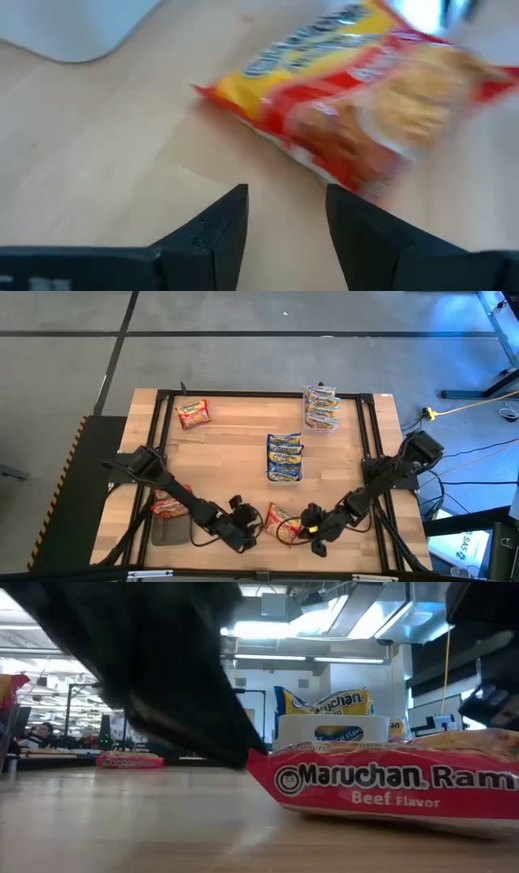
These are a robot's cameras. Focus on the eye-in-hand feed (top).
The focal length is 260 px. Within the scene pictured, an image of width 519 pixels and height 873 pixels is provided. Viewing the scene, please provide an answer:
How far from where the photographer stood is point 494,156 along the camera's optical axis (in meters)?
0.17

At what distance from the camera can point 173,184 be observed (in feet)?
0.43

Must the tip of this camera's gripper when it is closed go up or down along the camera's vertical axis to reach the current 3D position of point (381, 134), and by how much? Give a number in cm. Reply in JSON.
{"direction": "up", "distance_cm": 2.6}

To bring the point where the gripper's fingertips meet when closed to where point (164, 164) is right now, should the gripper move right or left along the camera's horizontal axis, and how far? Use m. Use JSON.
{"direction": "left", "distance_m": 0.061}

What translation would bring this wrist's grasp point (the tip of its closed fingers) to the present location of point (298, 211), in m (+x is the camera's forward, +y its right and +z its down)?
(0.024, 0.008, 0.014)

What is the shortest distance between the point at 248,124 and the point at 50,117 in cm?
10.7

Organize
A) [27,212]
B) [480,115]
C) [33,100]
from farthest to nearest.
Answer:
[480,115] > [33,100] > [27,212]

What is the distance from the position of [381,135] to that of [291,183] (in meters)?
0.05

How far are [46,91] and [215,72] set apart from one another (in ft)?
0.32

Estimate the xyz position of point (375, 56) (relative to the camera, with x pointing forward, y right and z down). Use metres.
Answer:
(0.145, 0.063, -0.051)

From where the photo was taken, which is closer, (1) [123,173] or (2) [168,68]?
(1) [123,173]

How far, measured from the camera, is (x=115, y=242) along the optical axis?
116mm

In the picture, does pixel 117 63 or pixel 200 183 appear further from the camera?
pixel 117 63

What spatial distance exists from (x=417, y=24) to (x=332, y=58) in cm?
13.2

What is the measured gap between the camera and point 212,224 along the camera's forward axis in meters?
0.07

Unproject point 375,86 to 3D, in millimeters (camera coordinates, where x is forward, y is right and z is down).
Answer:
(131, 57, -31)

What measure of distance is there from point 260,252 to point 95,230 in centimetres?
7.6

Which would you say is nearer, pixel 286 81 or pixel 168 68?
pixel 286 81

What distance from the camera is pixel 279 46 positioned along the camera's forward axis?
0.16m

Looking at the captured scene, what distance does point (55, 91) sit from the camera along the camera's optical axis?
0.487ft

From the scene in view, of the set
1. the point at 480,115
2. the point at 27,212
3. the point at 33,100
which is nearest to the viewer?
the point at 27,212

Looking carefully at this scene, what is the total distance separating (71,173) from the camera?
12.8 centimetres

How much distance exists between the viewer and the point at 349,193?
95 mm

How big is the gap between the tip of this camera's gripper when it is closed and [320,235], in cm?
3.7

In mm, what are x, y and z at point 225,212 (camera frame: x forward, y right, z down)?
(77, -11, 19)

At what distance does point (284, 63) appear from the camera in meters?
0.14

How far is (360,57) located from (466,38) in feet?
0.48
